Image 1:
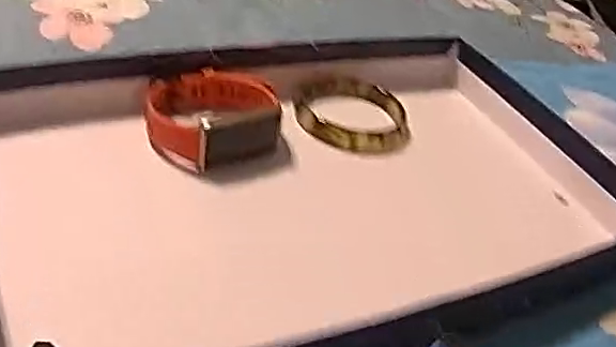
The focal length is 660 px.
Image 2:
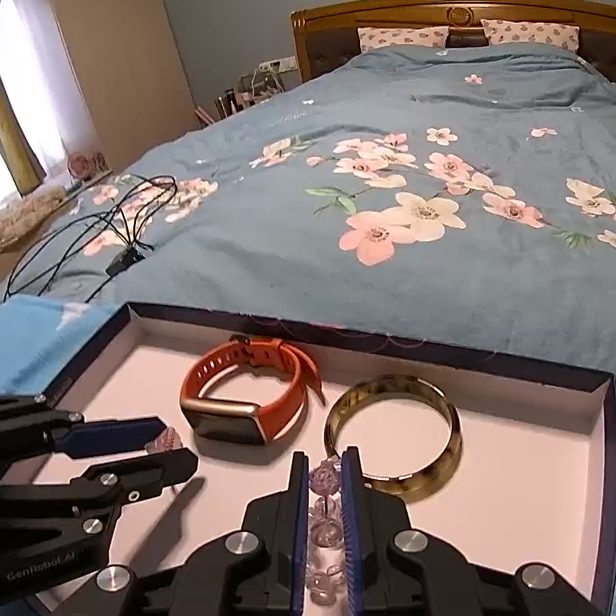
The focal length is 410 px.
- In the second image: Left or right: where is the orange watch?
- left
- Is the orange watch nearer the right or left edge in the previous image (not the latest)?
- left
